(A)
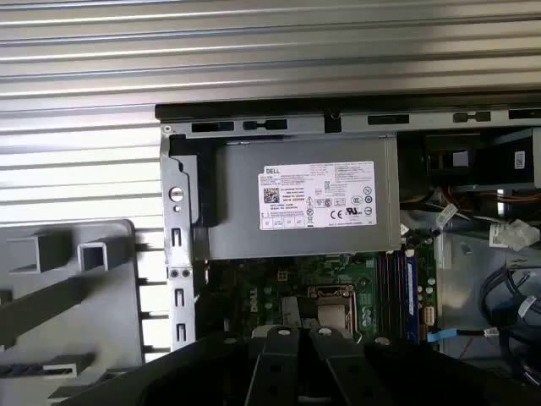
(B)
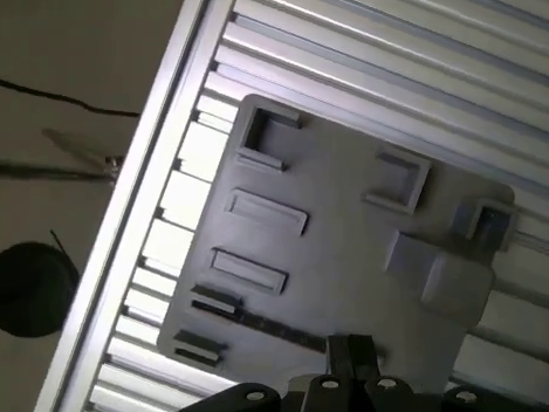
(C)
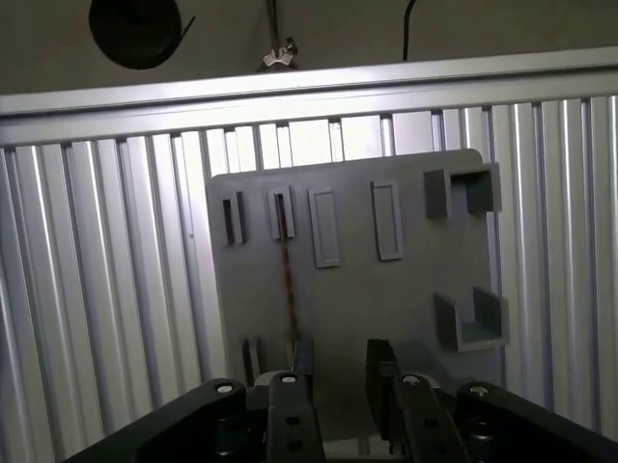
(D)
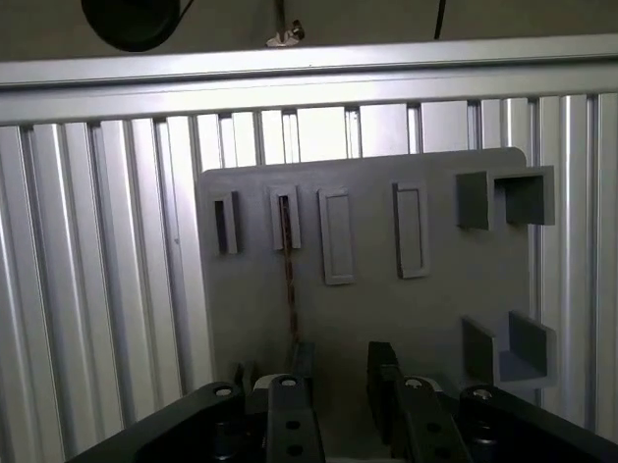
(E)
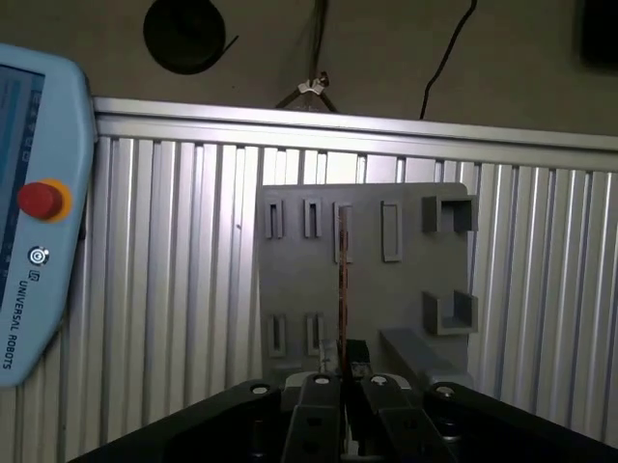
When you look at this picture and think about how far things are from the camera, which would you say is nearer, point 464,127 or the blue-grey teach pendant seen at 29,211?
the blue-grey teach pendant seen at 29,211
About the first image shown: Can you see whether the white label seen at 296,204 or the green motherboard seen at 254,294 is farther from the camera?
the green motherboard
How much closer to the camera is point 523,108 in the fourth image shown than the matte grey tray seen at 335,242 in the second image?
9.1 cm
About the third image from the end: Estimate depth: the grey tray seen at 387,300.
29.1 cm
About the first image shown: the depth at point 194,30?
37.1 cm
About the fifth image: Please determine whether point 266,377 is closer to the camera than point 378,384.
no
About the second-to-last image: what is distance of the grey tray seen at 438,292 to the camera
24.8 cm
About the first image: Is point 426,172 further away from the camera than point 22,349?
no
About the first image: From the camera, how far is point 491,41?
36.8 cm
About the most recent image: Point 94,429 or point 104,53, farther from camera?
point 104,53
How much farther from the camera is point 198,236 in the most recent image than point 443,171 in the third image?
12.1 cm
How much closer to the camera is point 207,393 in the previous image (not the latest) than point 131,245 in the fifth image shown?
26.0 cm
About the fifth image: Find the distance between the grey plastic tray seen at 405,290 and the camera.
37.6 cm
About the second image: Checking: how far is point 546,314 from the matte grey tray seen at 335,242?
17.3 cm
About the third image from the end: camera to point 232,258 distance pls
28.2 cm
